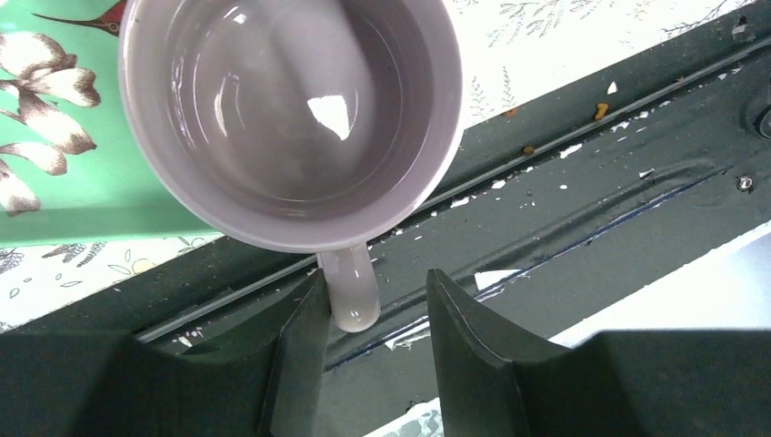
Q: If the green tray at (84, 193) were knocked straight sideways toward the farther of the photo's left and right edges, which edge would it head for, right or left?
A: right
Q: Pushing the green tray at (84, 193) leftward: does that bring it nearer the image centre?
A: no
